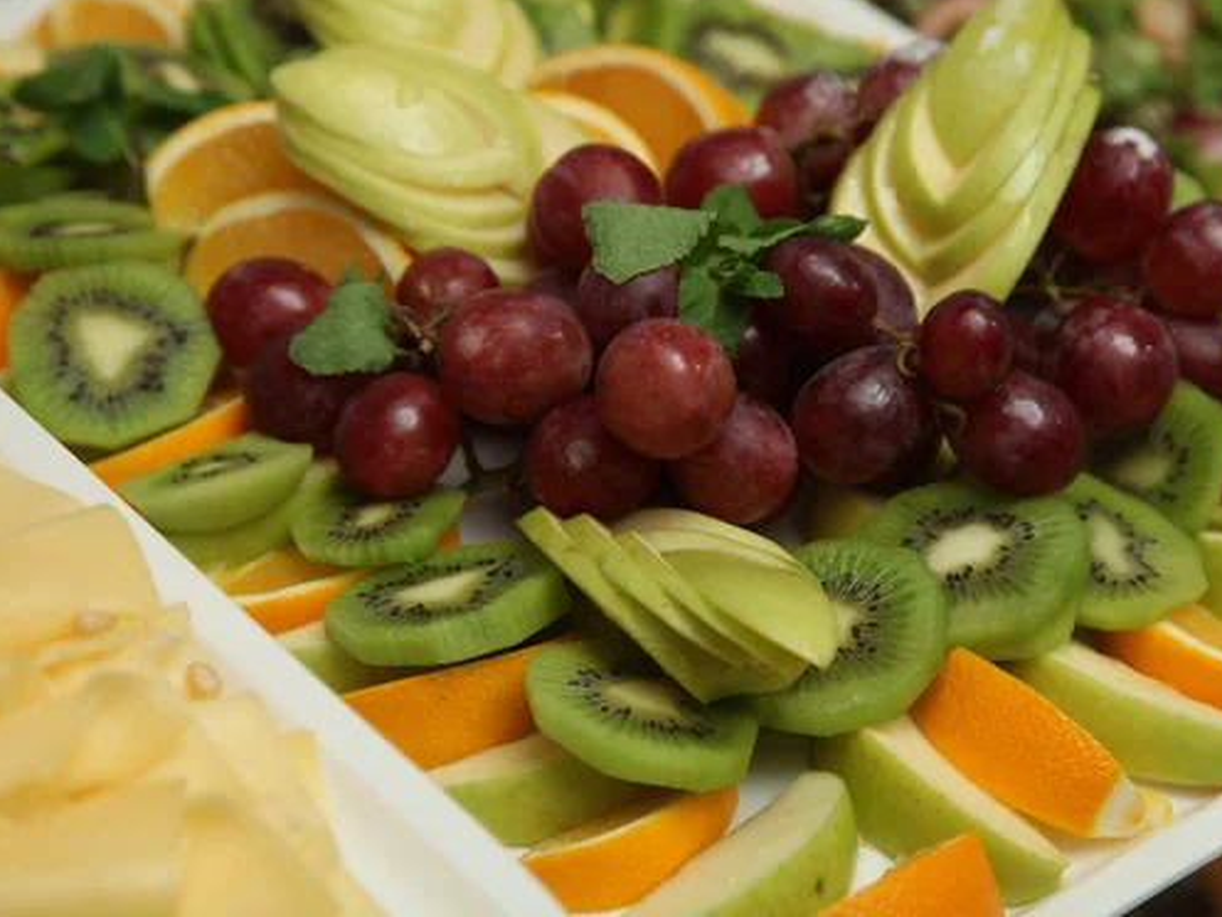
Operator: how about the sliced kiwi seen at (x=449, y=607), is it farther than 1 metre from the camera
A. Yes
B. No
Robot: B
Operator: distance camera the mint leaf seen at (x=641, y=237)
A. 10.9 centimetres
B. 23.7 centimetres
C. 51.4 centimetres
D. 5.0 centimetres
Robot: C
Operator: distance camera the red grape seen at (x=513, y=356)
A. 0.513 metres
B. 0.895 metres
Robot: A
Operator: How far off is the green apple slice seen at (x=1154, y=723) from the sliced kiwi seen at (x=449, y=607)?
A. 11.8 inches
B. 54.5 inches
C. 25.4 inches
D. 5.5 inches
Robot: D
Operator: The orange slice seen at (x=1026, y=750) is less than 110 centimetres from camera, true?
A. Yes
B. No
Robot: A
